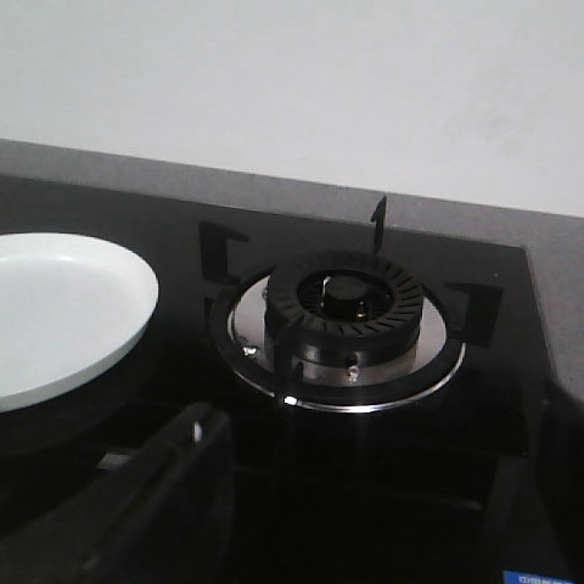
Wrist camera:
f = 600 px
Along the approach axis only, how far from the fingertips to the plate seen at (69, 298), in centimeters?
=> 29.3
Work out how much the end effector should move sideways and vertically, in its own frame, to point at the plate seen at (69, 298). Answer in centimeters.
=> 21.6 to the left; 9.2 down
